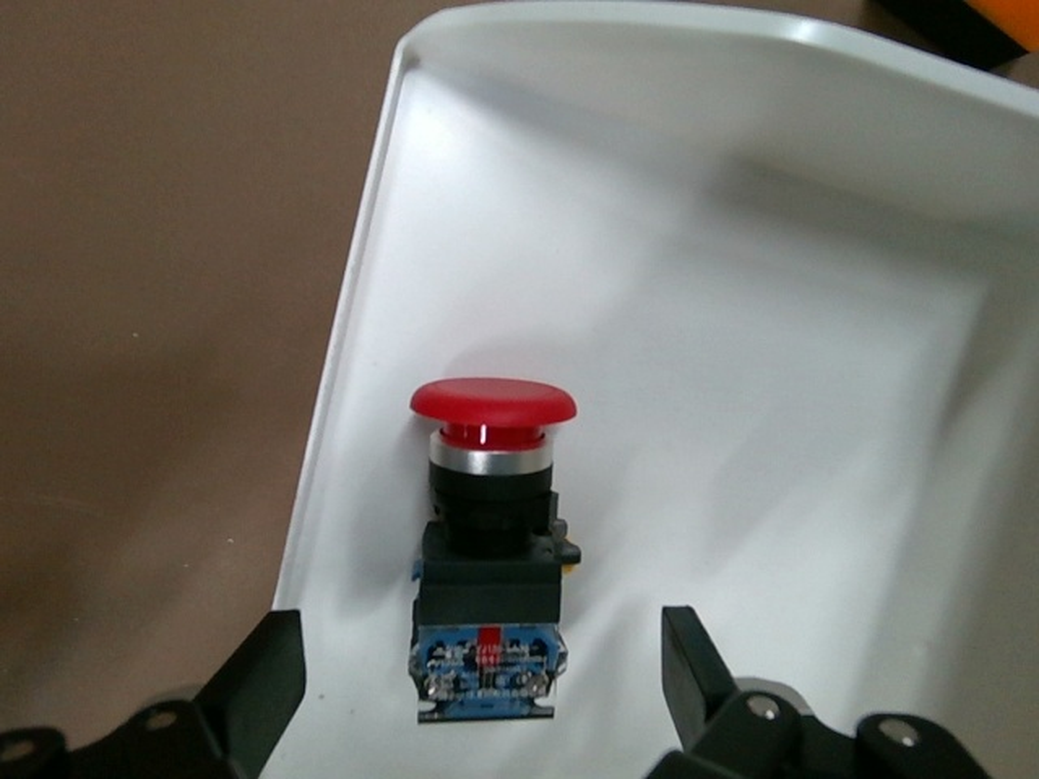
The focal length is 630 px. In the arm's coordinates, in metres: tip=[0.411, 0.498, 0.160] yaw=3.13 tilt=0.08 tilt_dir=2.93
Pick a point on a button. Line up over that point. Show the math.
Button: at (489, 544)
Spot straight below the gripper: (481, 620)
Error right in the image ≈ 0.003 m
Error up in the image ≈ 0.023 m
Image right, in the arm's axes = (cos(yaw), sin(yaw)) = (cos(3.13), sin(3.13)) = (-1.000, 0.012)
Image up, in the arm's axes = (-sin(yaw), cos(yaw)) = (-0.012, -1.000)
Move = error right × image right + error up × image up = 0.003 × (-1.000, 0.012) + 0.023 × (-0.012, -1.000) = (-0.003, -0.023) m
Target = tip + move = (0.411, 0.498) + (-0.003, -0.023) = (0.408, 0.475) m
Distance to move = √((-0.003)² + (-0.023)²) = 0.023 m
Lined up to begin with (within 0.02 m)? 0.023 ≥ 0.02, so no
